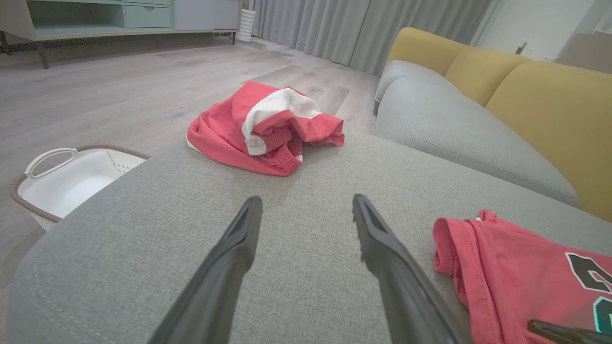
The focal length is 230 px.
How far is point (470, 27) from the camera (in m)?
2.955
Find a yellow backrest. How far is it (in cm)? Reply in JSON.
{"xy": [550, 105], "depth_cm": 93.5}
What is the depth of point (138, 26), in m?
1.591
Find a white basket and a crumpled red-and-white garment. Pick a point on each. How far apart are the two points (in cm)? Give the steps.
White basket: at (72, 177), depth: about 53.6 cm
Crumpled red-and-white garment: at (267, 129), depth: about 23.7 cm
Difference in the image plane: about 52.4 cm
Depth difference = 53.6 - 23.7 = 29.9 cm
Total distance = sqrt(difference in the image plane^2 + depth difference^2) = sqrt(52.4^2 + 29.9^2) = 60.3 cm
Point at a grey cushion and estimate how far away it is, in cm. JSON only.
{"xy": [191, 215], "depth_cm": 22.1}
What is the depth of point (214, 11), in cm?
221.3
